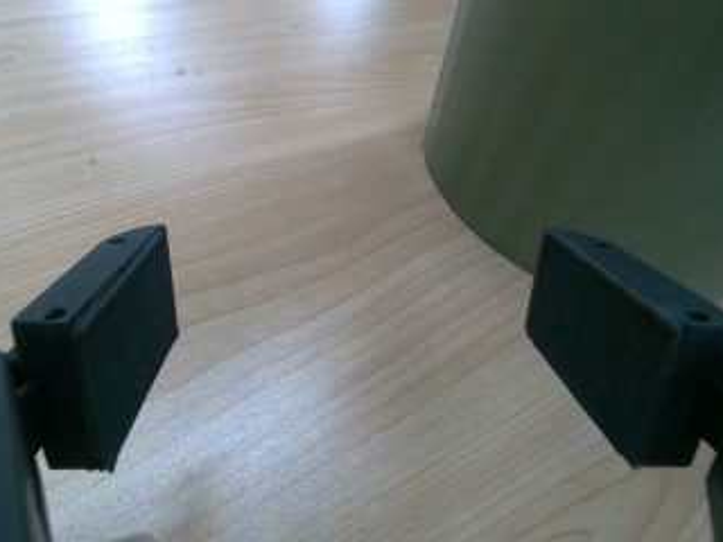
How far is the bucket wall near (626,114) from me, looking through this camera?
15.0 cm.
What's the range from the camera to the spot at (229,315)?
16.8 cm.
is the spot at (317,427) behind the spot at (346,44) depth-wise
No.
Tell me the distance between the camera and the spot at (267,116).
24.0 cm.
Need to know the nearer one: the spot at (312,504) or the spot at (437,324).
The spot at (312,504).
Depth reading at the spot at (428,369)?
17.1 cm.
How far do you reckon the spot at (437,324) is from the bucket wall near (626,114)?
9.0 cm.
